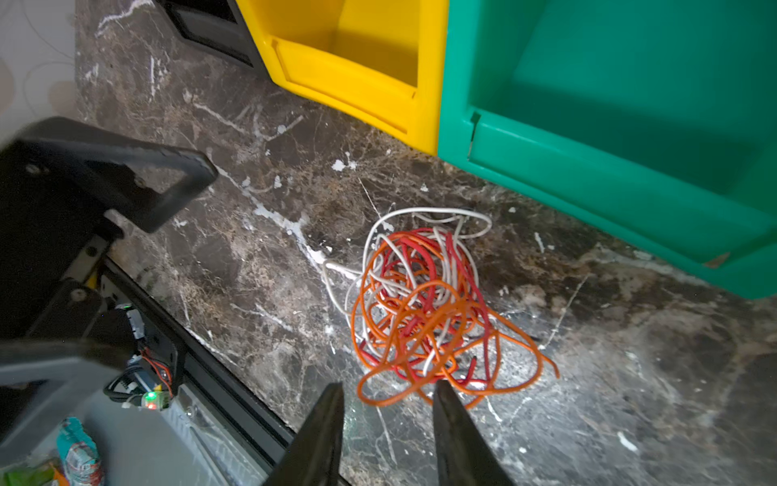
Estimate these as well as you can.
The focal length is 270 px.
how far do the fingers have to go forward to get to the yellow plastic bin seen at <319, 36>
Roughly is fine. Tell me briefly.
15 cm in the pointing direction.
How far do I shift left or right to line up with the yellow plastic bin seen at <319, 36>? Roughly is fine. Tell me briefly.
Roughly 4 cm left for the yellow plastic bin seen at <319, 36>.
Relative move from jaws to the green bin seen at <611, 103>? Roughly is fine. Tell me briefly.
It's 10 cm right, 8 cm up and 7 cm forward.
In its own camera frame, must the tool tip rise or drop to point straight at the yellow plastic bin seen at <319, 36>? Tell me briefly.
It's up.
